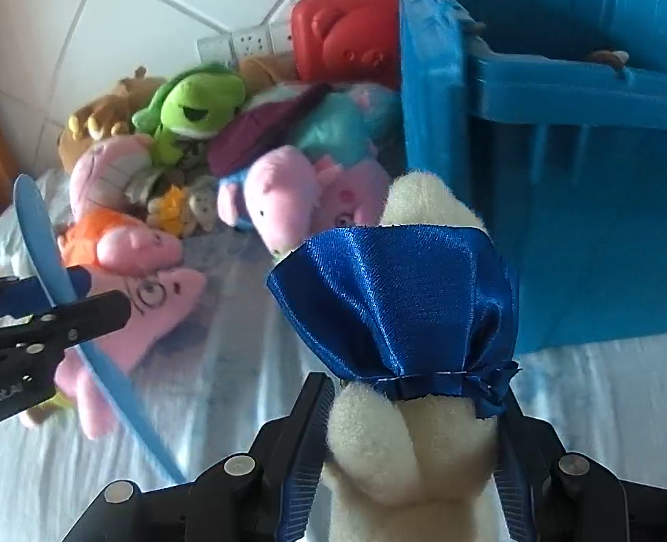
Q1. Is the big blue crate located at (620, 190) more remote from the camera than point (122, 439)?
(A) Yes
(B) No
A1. B

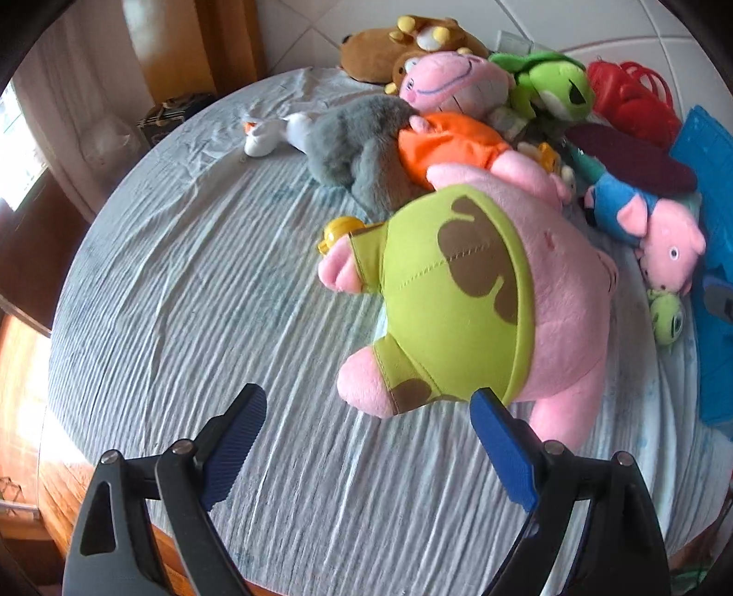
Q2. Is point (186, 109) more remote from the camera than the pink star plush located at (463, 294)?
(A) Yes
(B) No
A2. A

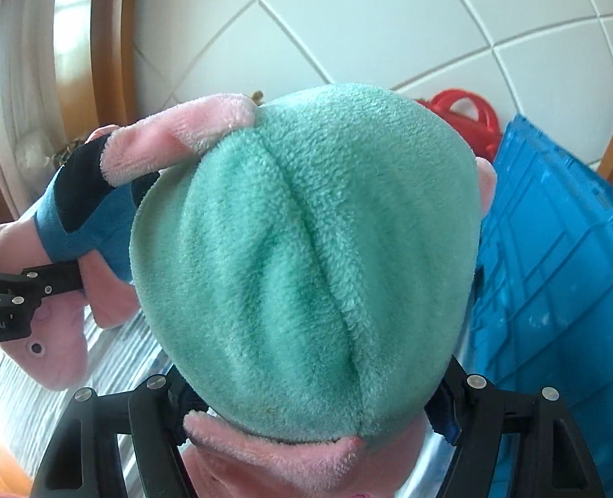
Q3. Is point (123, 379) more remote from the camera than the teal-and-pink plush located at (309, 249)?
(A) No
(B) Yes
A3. B

